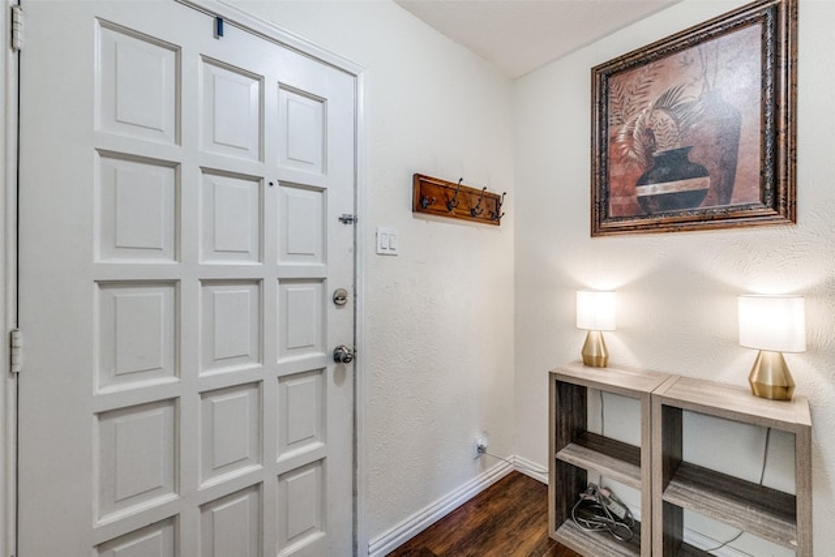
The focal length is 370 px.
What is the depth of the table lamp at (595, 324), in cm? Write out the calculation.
Edges: (596, 291), (596, 368)
Physical span ~ 37.2 cm
Span in pixels = 368 - 291 = 77 px
Distance = focal length * physical span / span in pixels = 370 * 37.2 / 77 = 178.8 cm
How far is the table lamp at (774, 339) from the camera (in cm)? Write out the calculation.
Edges: (771, 294), (771, 400)
Physical span ~ 37.1 cm
Span in pixels = 400 - 294 = 106 px
Distance = focal length * physical span / span in pixels = 370 * 37.1 / 106 = 129.5 cm
